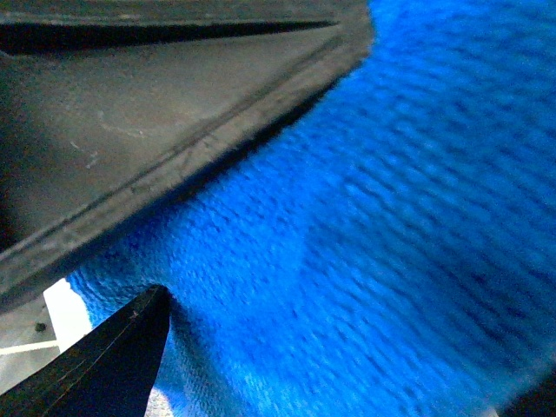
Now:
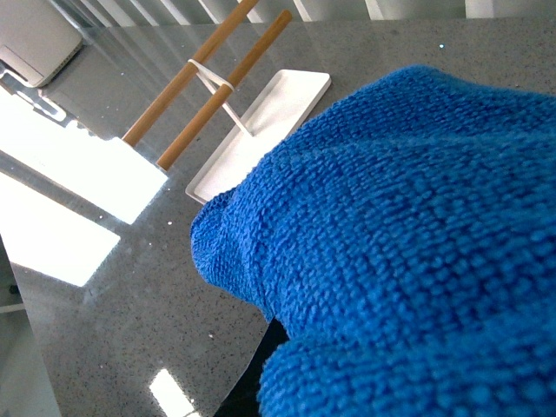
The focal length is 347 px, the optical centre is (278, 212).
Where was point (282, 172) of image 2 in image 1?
moved
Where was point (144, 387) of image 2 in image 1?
out of view
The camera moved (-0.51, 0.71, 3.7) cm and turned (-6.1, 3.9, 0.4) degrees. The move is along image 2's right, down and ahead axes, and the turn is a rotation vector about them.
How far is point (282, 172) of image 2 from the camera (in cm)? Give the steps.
In image 1: it moved, so can't triangulate
Depth ≈ 7.6 cm
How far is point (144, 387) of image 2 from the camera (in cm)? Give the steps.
In image 1: out of view, so can't triangulate
Depth ≈ 36.9 cm
